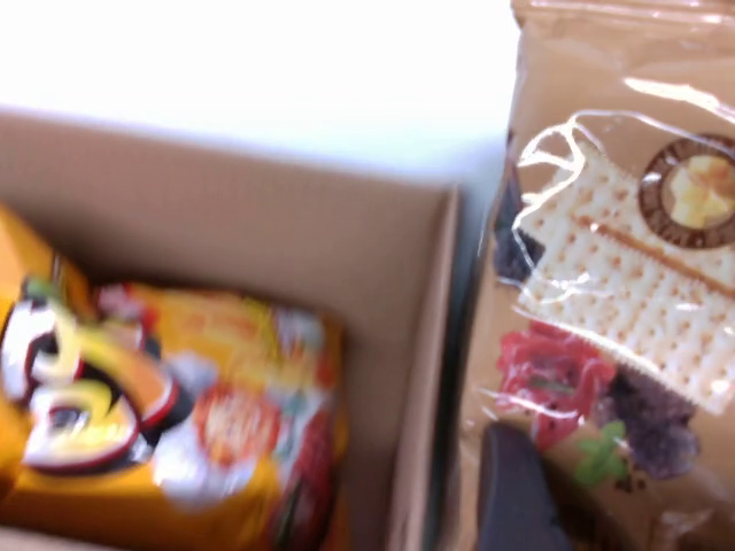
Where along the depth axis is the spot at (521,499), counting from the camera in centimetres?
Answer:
9.1 cm
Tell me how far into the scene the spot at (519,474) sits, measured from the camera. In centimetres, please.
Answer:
9.7 cm
